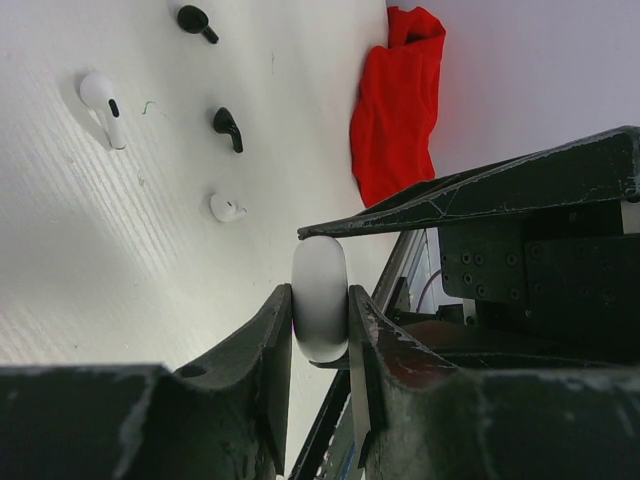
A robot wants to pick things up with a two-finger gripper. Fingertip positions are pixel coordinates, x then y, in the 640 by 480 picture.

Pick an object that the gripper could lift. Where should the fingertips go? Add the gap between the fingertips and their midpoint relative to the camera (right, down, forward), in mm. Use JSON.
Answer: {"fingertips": [[213, 149], [236, 118]], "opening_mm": 34, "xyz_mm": [-65, -68, 249]}

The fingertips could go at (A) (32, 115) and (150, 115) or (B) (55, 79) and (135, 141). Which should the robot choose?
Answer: A

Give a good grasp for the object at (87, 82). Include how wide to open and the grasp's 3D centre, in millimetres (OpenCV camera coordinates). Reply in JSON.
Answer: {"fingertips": [[65, 119], [129, 109]], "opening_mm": 33, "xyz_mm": [-101, -56, 172]}

